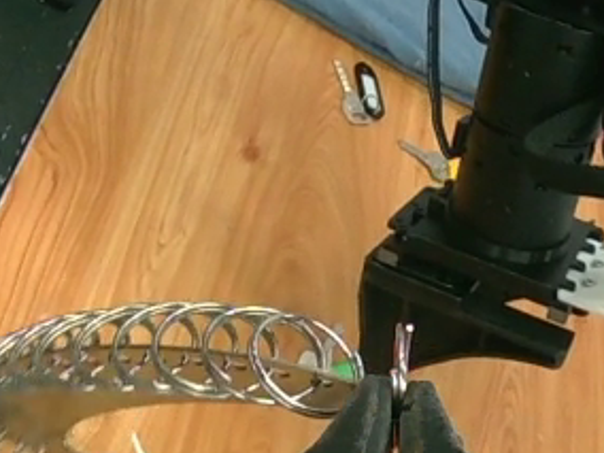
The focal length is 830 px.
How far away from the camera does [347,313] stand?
0.533 metres

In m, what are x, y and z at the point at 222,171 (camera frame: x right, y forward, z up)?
(-0.046, 0.514, 0.032)

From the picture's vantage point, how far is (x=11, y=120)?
442 millimetres

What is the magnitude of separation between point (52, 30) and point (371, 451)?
420 mm

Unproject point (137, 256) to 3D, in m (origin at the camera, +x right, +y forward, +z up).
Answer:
(-0.085, 0.454, -0.017)

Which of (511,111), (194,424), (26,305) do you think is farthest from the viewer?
(194,424)

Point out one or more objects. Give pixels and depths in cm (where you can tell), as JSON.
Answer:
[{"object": "keyring", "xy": [143, 364]}, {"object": "black-headed key", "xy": [362, 94], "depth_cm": 62.9}]

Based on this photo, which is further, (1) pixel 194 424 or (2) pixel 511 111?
(1) pixel 194 424

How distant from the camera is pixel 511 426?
23.29 inches

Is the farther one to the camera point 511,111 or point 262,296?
point 262,296

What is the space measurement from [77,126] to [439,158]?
0.980ft

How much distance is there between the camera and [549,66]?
31.5cm

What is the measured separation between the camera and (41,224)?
16.83 inches

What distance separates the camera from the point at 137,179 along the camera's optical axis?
475 mm

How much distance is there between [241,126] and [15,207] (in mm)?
162

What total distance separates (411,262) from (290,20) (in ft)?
0.970

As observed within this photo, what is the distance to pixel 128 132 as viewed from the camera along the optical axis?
48.3cm

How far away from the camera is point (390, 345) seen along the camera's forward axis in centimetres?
40.5
